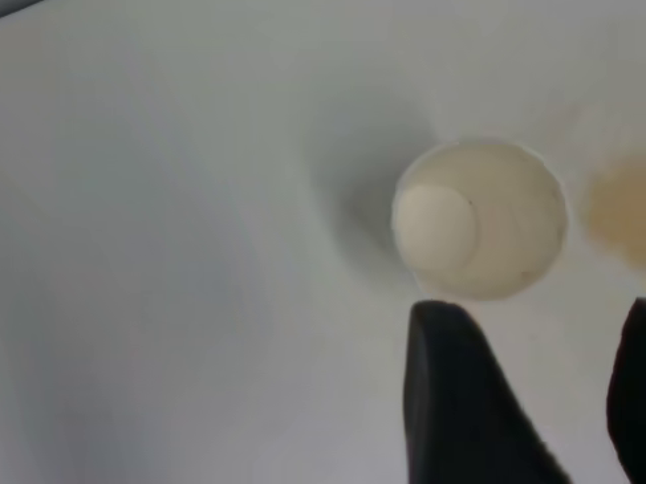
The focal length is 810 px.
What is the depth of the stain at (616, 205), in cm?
53.4
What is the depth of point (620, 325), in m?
0.53
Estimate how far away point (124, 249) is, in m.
0.54
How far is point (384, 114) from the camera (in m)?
0.55
